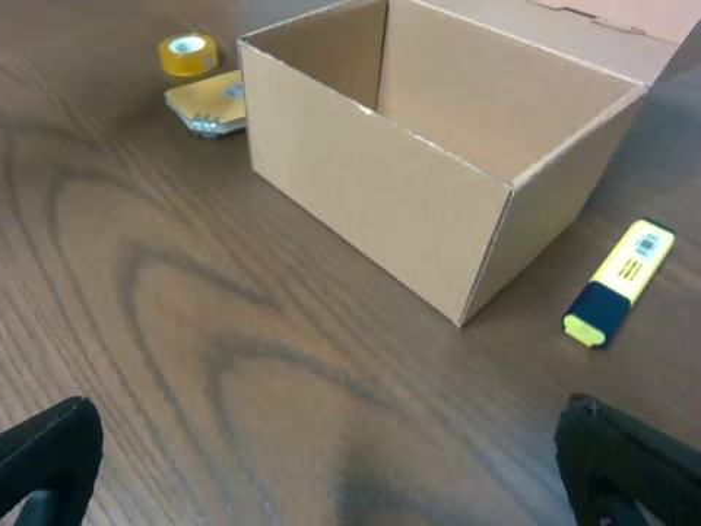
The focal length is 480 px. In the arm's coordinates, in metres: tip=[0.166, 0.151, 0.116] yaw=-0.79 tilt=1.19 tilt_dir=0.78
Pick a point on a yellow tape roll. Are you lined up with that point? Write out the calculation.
Yellow tape roll: pixel (186, 50)
Where the gripper would land, going straight down: below the picture
Gap right in the picture ≈ -0.134 m
Gap up in the picture ≈ 0.419 m
Picture right, in the arm's axes = (cos(yaw), sin(yaw)) = (cos(-0.79), sin(-0.79)) = (0.704, -0.710)
Picture up, in the arm's axes = (-sin(yaw), cos(yaw)) = (0.710, 0.704)
Move = gap right * picture right + gap up * picture up = -0.134 * (0.704, -0.710) + 0.419 * (0.710, 0.704) = (0.203, 0.390) m
Target = tip + move = (0.166, 0.151) + (0.203, 0.390) = (0.369, 0.541) m
Distance to move = sqrt(0.203^2 + 0.390^2) = 0.440 m
Lined up (within 0.02 m)? 0.440 >= 0.02, so no
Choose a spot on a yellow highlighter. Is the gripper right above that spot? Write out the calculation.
Yellow highlighter: pixel (595, 316)
Where the gripper would land, going straight down: below the picture
Gap right in the picture ≈ 0.144 m
Gap up in the picture ≈ 0.115 m
Picture right, in the arm's axes = (cos(yaw), sin(yaw)) = (cos(-0.79), sin(-0.79)) = (0.704, -0.710)
Picture up, in the arm's axes = (-sin(yaw), cos(yaw)) = (0.710, 0.704)
Move = gap right * picture right + gap up * picture up = 0.144 * (0.704, -0.710) + 0.115 * (0.710, 0.704) = (0.183, -0.021) m
Target = tip + move = (0.166, 0.151) + (0.183, -0.021) = (0.349, 0.130) m
Distance to move = sqrt(0.183^2 + (-0.021)^2) = 0.184 m
Lined up (within 0.02 m)? 0.184 >= 0.02, so no
